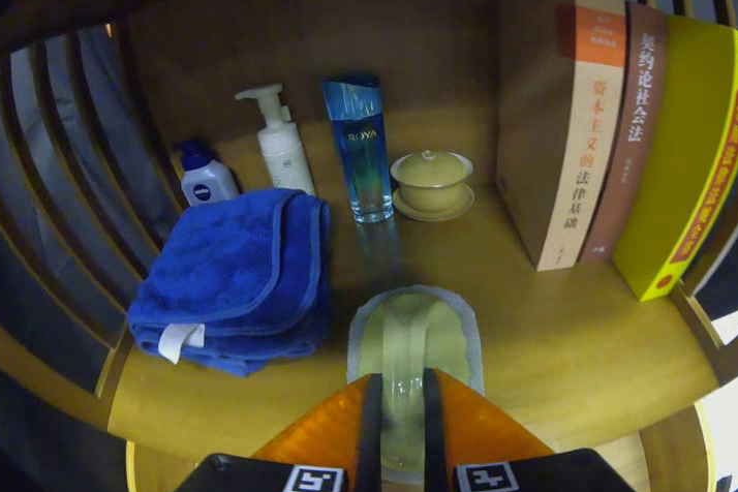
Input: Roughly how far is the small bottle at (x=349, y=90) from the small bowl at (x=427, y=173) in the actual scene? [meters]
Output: 0.121 m
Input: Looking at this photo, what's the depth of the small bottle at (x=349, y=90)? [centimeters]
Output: 27.1 cm
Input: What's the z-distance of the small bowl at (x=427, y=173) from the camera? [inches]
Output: 13.1 in
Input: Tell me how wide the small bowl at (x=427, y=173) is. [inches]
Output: 2.9 in
